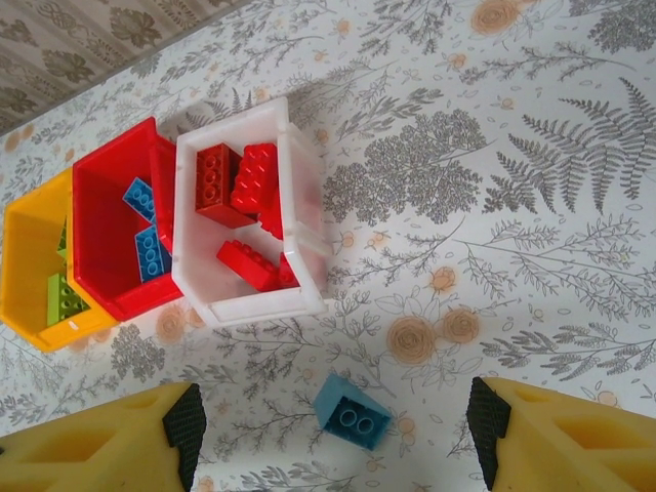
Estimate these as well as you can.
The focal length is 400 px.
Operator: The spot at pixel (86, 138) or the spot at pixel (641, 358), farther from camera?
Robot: the spot at pixel (86, 138)
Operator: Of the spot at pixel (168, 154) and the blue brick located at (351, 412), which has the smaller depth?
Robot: the blue brick located at (351, 412)
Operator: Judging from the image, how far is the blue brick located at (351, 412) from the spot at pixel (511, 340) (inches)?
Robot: 5.2 inches
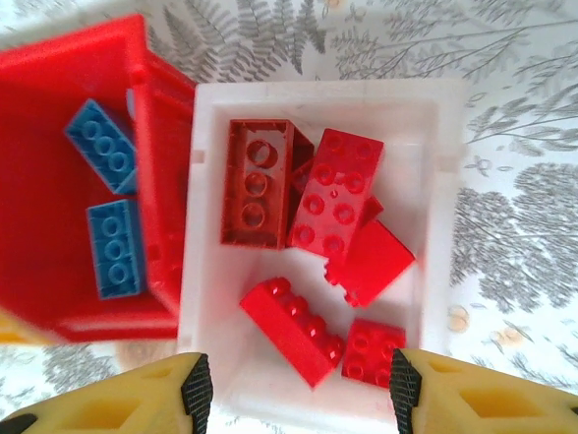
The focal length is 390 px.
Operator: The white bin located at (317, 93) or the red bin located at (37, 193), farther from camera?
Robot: the red bin
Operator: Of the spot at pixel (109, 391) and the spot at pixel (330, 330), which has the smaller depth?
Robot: the spot at pixel (109, 391)
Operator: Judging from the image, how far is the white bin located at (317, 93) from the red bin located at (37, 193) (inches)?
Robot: 7.6 inches
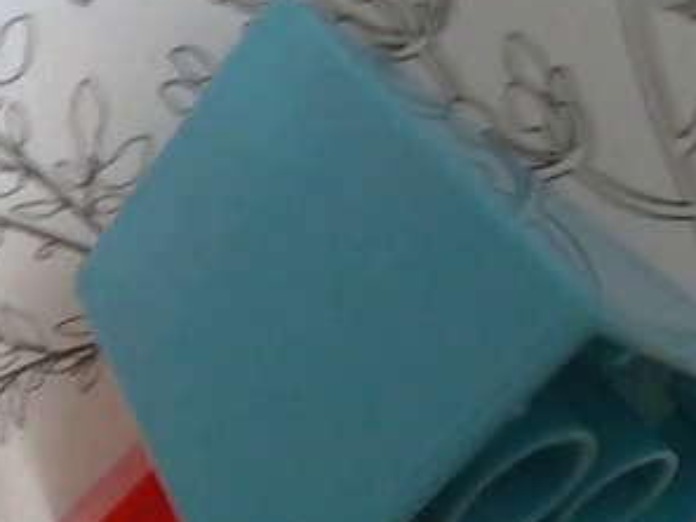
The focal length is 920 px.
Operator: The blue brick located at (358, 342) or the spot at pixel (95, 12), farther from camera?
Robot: the spot at pixel (95, 12)
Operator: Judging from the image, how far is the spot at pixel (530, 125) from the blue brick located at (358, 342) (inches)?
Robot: 1.3 inches
